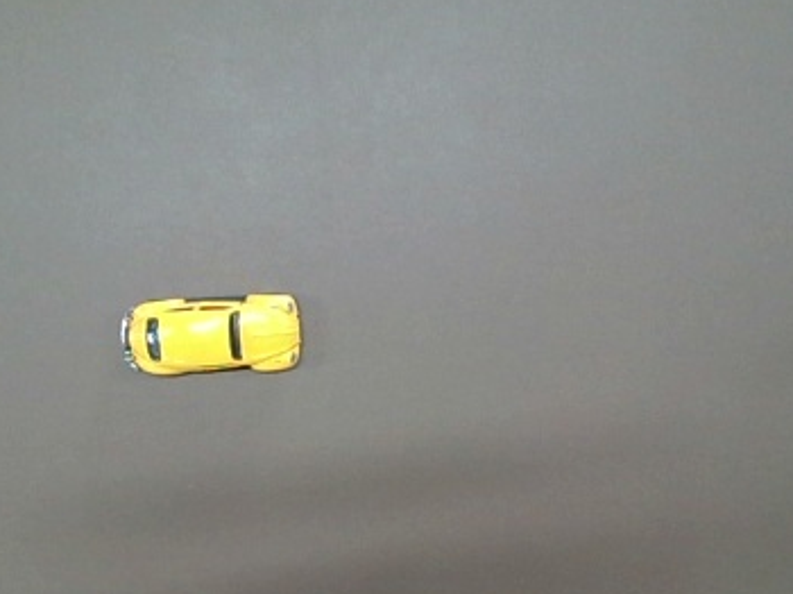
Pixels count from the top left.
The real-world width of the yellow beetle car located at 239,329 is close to 4.5 cm.
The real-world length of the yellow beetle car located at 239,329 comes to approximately 11.2 cm.
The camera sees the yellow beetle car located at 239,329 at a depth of 53.6 cm.
